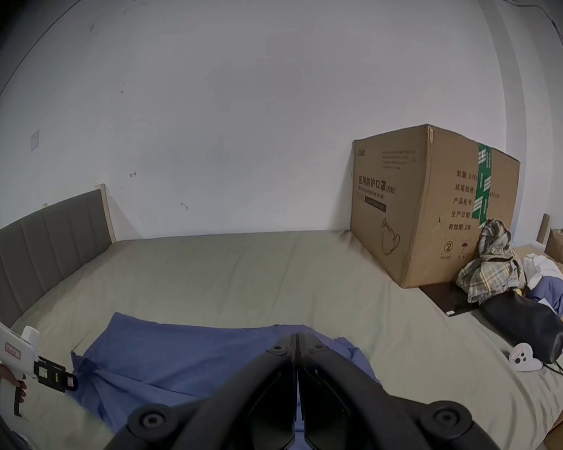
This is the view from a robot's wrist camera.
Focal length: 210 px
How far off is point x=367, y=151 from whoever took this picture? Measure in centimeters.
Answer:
Close to 83.6 centimeters.
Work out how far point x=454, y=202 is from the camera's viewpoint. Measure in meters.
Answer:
I'd estimate 0.466 meters.
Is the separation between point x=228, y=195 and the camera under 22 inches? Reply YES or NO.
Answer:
NO
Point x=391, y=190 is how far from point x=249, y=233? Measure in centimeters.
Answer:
Close to 72.3 centimeters.
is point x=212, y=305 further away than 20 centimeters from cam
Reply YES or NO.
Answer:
YES
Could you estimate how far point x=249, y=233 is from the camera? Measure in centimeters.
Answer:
109.0 centimeters or so.
